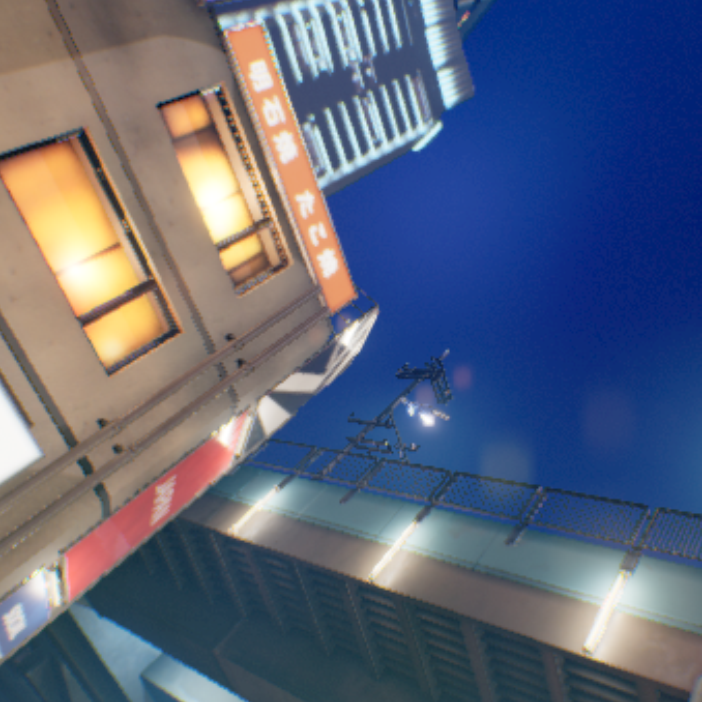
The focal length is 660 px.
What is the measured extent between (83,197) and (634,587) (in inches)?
475

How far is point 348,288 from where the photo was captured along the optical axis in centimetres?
1511

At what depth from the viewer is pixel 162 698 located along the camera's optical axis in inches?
1082

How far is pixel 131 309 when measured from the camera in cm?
1206

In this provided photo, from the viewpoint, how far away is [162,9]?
460 inches

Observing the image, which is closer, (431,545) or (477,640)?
(477,640)

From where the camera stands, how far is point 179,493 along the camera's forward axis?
14.0m

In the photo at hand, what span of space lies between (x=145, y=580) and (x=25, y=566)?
1412 centimetres

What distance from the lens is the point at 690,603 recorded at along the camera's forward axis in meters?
11.5

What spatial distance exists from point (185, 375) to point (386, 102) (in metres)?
52.3

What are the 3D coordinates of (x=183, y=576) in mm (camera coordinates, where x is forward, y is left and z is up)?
(22628, 5612, -7623)

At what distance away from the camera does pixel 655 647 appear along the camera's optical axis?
36.1 feet

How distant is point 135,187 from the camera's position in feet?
37.5

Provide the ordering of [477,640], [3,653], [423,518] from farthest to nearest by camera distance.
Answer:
[423,518] > [477,640] > [3,653]

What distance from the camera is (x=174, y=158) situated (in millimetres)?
11946

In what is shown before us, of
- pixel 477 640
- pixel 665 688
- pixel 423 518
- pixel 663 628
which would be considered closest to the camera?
pixel 665 688

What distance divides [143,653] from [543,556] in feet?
66.5

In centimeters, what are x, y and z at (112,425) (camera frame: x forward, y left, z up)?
(1089, 382, -120)

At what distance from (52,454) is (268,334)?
469 cm

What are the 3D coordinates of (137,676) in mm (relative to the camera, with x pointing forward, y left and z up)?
(27256, 8592, -13196)

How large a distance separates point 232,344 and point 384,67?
52400mm

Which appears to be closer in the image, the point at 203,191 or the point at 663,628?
the point at 663,628

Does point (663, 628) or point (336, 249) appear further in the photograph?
point (336, 249)
